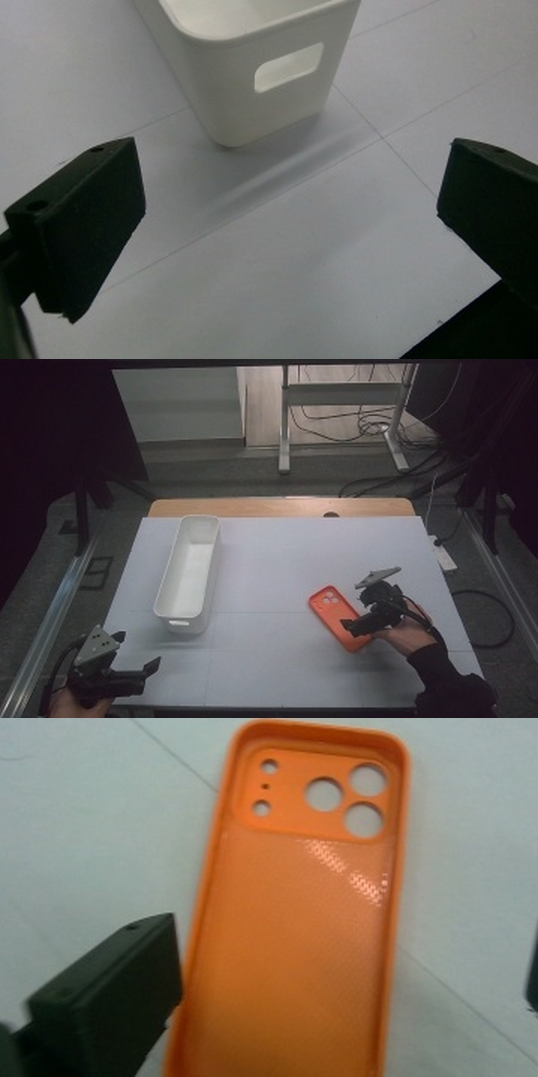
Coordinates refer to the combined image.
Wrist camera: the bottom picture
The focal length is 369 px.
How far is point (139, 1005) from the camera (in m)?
0.073
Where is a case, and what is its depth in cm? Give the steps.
Pixel: (300, 928)
Edges: (195, 912), (395, 932)
Apparent span = sqrt((395 - 195)**2 + (932 - 912)**2) = 201 px
Physical span ~ 7.9 cm
Distance from the camera = focal length * physical span / apparent span = 369 * 7.9 / 201 = 14.5 cm
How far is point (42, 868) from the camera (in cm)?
15.3
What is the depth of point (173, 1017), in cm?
13.6
